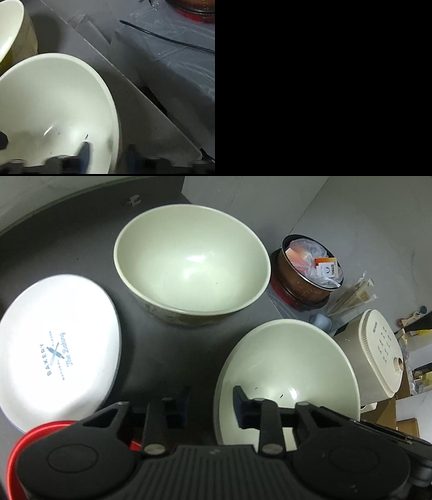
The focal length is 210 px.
The distance from the camera to the spot at (146, 117) is 20 cm.
From the lens, the spot at (164, 71) is about 51 cm away.
Comparing how far the spot at (205, 25) and the spot at (34, 18) are from the camera, the nearer is the spot at (34, 18).
